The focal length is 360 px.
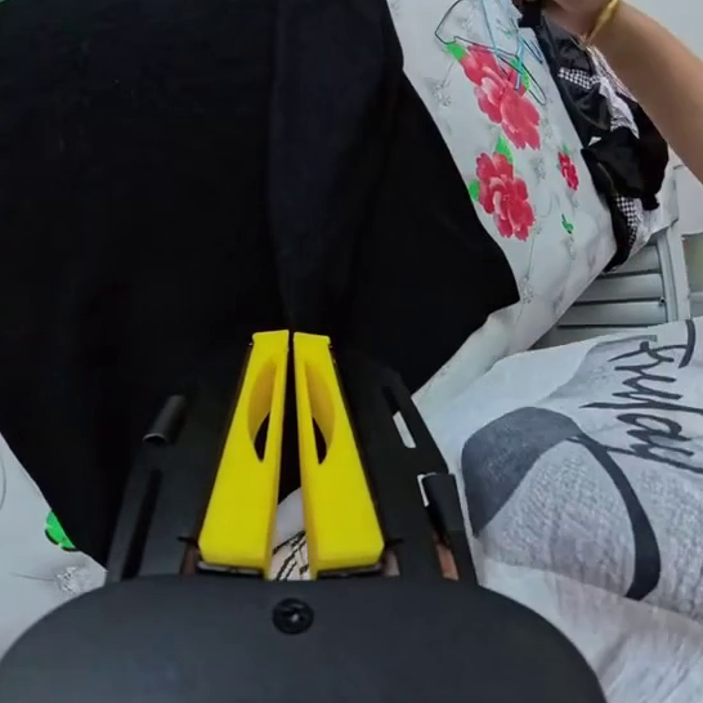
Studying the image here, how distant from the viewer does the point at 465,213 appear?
362 mm

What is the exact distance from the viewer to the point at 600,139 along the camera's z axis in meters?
0.579

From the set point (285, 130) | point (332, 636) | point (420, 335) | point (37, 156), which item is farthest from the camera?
point (420, 335)

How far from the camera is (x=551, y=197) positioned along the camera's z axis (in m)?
0.496

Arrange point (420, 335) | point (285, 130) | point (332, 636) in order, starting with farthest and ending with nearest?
point (420, 335), point (285, 130), point (332, 636)

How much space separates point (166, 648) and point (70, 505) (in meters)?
0.214

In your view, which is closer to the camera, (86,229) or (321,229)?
(86,229)

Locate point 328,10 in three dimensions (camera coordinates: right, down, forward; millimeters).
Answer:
(-10, -335, 261)

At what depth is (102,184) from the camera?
0.607 ft

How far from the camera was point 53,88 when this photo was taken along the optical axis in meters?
0.156

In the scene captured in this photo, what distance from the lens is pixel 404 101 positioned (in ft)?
1.058

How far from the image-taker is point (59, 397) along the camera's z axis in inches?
6.92

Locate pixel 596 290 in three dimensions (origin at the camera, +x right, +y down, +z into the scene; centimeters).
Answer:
(96.9, -22.5, 124.3)

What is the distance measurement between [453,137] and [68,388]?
1.480 feet

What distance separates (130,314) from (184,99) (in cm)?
16.7

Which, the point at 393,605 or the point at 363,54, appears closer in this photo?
the point at 393,605

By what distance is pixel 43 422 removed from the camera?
17.0cm

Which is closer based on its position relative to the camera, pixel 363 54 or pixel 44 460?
pixel 44 460

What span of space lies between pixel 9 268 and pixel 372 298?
269 millimetres

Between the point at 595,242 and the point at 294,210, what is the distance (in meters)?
0.611

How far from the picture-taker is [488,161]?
1.345ft

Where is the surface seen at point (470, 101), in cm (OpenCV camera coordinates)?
(16.8, -32.5, 40.0)

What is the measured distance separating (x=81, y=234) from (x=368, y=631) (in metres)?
0.249
